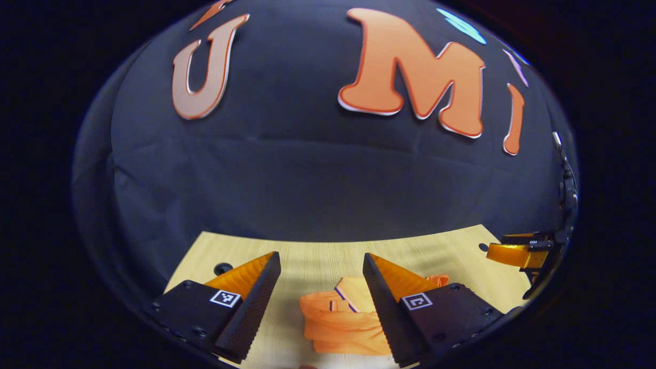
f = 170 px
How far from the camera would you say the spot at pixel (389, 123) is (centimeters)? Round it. 28 cm
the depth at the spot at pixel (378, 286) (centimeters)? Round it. 10 cm
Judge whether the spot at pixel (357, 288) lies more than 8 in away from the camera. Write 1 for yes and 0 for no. 1
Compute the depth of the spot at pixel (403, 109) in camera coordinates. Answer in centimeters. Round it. 26 cm
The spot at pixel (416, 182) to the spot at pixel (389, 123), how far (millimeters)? 166 mm
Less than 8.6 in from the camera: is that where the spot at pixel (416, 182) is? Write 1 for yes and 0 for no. 0
